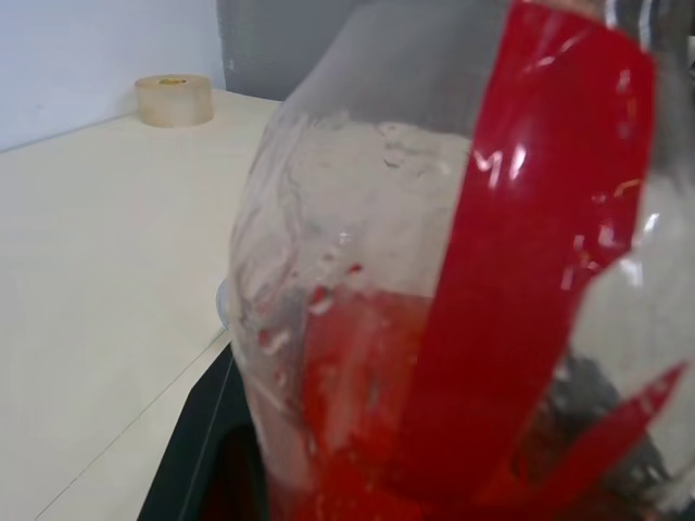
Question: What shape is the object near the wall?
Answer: It is a short, round cylinder.

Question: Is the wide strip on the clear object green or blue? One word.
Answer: Red

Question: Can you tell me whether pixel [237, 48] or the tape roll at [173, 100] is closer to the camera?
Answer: The tape roll at [173, 100]

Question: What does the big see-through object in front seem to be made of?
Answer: It seems to be made of clear plastic.

